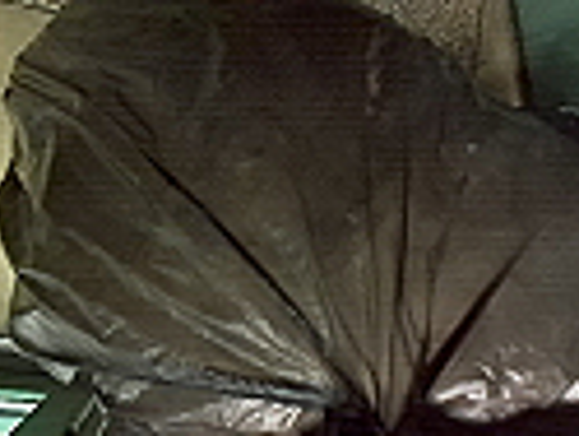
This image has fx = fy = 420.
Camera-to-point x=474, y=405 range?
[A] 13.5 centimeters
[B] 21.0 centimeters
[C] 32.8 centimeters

A

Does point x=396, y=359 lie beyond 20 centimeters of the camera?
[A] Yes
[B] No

B

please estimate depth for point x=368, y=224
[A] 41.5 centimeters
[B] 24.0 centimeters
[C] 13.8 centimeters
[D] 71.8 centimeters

C

